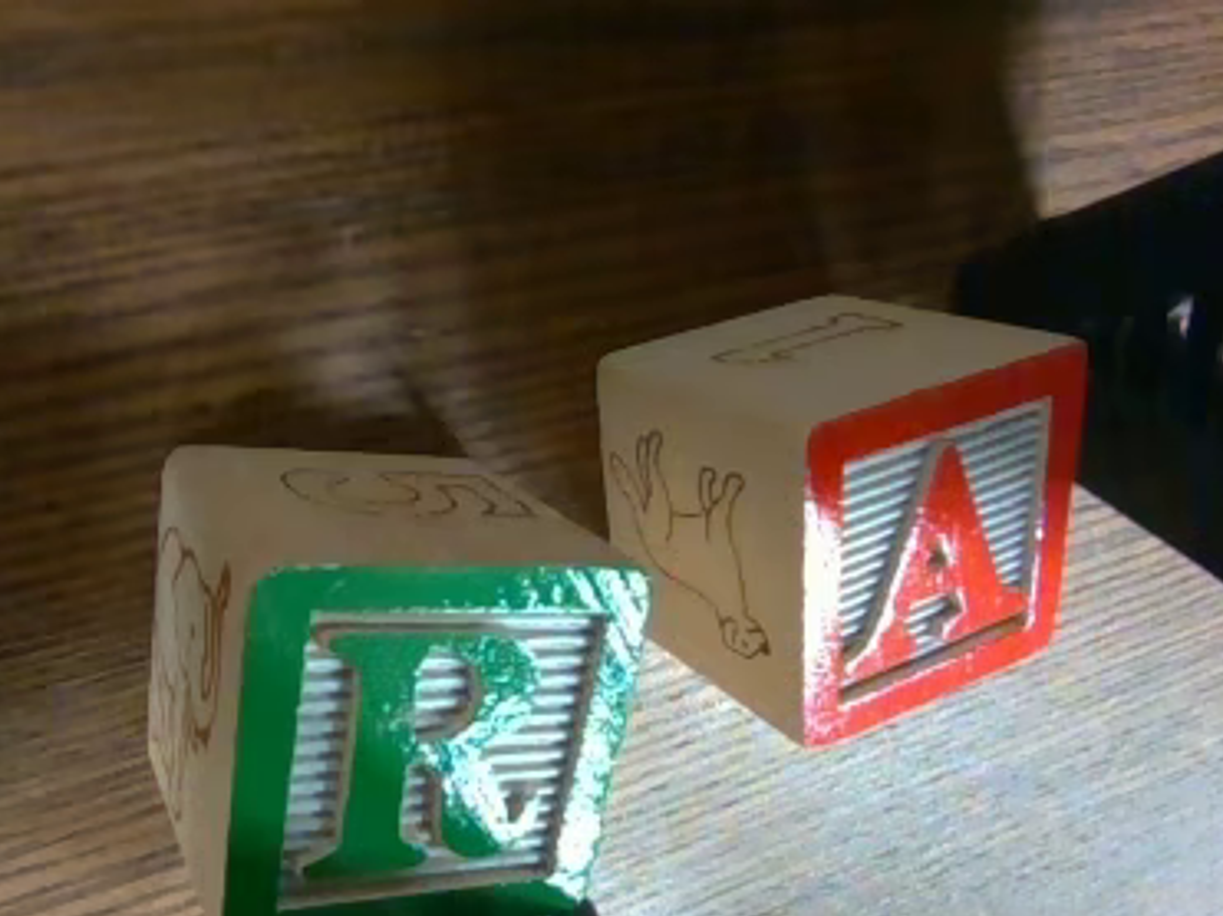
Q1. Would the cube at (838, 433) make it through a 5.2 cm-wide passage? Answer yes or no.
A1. Yes

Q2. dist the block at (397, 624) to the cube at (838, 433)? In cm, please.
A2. Best guess: 3.7 cm.

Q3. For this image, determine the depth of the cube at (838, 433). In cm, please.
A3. 8.2 cm.

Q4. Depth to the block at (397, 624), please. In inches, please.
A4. Roughly 2.8 in from the viewpoint.

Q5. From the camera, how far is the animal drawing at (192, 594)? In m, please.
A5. 0.081 m from the camera.

